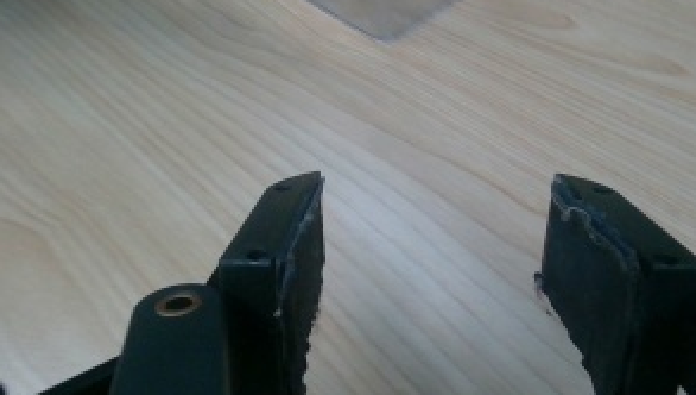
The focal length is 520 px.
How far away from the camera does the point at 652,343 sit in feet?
0.232

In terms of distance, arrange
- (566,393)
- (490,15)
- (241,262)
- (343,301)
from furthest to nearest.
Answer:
(490,15) → (343,301) → (566,393) → (241,262)

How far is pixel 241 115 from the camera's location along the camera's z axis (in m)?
0.208

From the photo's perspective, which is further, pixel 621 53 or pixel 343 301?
pixel 621 53

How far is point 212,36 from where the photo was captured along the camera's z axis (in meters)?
0.240

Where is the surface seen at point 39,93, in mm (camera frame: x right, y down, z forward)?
(-131, -44, 228)

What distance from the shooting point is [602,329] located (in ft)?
0.255

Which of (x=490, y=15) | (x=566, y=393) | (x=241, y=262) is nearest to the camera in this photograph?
(x=241, y=262)

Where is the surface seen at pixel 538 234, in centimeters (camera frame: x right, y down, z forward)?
(6.1, 1.2, 16.1)

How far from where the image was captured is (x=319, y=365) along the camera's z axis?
5.72 inches

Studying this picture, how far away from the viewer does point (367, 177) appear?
7.20 inches

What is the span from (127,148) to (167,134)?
0.016m

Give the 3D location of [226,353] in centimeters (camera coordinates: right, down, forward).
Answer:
(-1.4, 1.8, 6.2)

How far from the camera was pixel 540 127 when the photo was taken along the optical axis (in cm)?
18.7

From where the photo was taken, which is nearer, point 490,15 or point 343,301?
point 343,301

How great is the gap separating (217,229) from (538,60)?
0.471 ft

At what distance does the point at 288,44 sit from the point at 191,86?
0.046m

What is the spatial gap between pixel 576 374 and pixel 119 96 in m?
0.200

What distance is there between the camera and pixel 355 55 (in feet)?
0.730

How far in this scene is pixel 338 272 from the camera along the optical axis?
16.2 centimetres

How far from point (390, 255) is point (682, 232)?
9.3cm

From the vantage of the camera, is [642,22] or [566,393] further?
[642,22]

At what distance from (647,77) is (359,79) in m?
0.115
